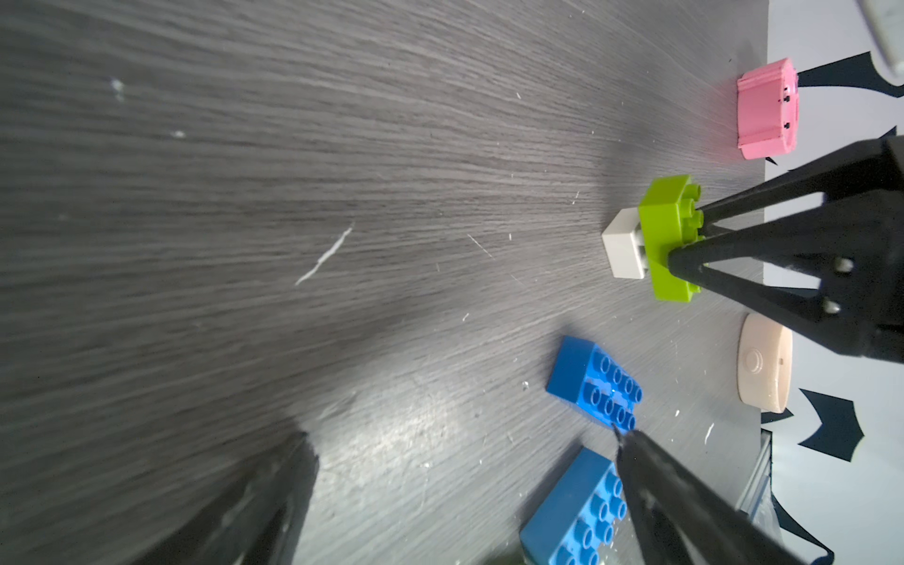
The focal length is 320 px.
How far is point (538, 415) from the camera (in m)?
0.165
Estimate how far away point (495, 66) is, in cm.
13.8
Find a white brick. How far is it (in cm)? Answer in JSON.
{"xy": [623, 250], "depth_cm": 19.3}
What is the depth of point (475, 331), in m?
0.136
